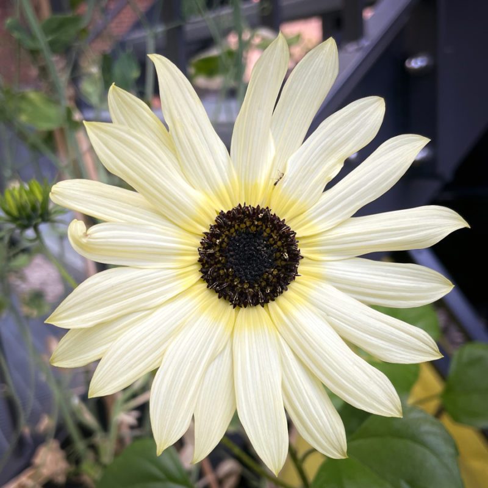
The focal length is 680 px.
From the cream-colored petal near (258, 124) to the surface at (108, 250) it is 1.7 inches.
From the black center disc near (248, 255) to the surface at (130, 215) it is 1.5 inches.
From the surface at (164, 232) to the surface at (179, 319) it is 0.8 inches.
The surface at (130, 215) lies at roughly 6.0 inches from the camera.
